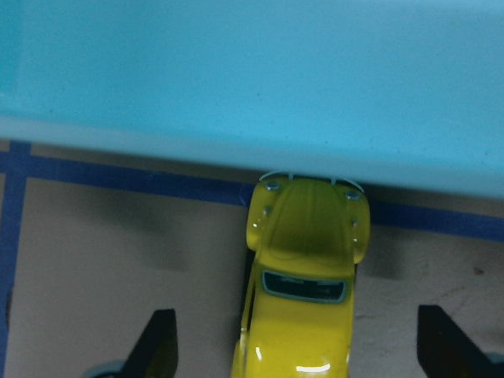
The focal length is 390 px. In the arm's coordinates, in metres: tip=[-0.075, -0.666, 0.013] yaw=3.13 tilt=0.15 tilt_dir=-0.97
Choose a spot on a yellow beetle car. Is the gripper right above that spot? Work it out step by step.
Yellow beetle car: at (304, 251)
Spot straight below the gripper: (295, 318)
Error right in the image ≈ 0.005 m
Error up in the image ≈ 0.030 m
Image right, in the arm's axes = (cos(yaw), sin(yaw)) = (cos(3.13), sin(3.13)) = (-1.000, 0.012)
Image up, in the arm's axes = (-sin(yaw), cos(yaw)) = (-0.012, -1.000)
Move = error right * image right + error up * image up = 0.005 * (-1.000, 0.012) + 0.030 * (-0.012, -1.000) = (-0.005, -0.030) m
Goal = tip + move = (-0.075, -0.666) + (-0.005, -0.030) = (-0.080, -0.696) m
Length of the move = sqrt((-0.005)^2 + (-0.030)^2) = 0.030 m
Lined up (within 0.02 m)? 0.030 >= 0.02, so no
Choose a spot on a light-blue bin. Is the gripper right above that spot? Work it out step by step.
Light-blue bin: at (263, 71)
Spot straight below the gripper: (295, 318)
Error right in the image ≈ -0.011 m
Error up in the image ≈ 0.103 m
Image right, in the arm's axes = (cos(yaw), sin(yaw)) = (cos(3.13), sin(3.13)) = (-1.000, 0.012)
Image up, in the arm's axes = (-sin(yaw), cos(yaw)) = (-0.012, -1.000)
Move = error right * image right + error up * image up = -0.011 * (-1.000, 0.012) + 0.103 * (-0.012, -1.000) = (0.010, -0.103) m
Goal = tip + move = (-0.075, -0.666) + (0.010, -0.103) = (-0.065, -0.769) m
Length of the move = sqrt(0.010^2 + (-0.103)^2) = 0.103 m
Lined up (within 0.02 m)? 0.103 >= 0.02, so no
